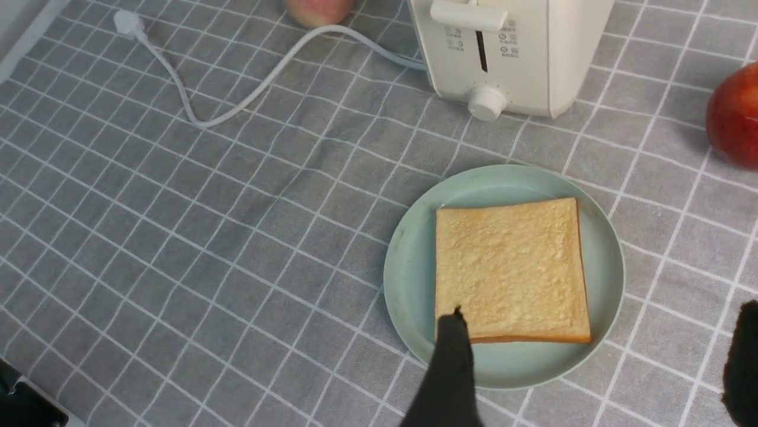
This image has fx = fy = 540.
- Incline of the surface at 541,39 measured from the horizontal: 88°
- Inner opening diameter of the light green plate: 17.5cm
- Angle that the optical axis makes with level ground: 58°
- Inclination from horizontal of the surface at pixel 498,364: 7°
